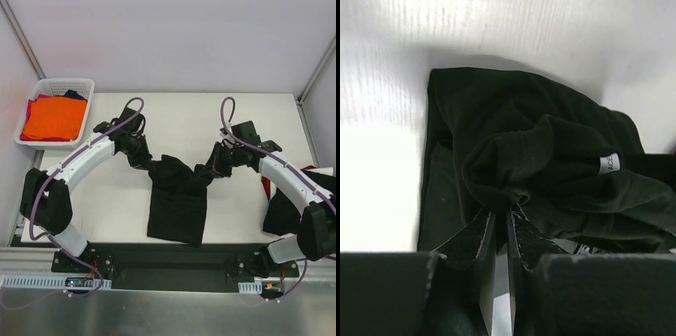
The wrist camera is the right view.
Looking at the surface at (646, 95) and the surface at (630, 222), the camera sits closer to the surface at (630, 222).
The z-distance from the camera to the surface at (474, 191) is 13.1 cm.
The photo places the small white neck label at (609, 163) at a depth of 17.5 cm.
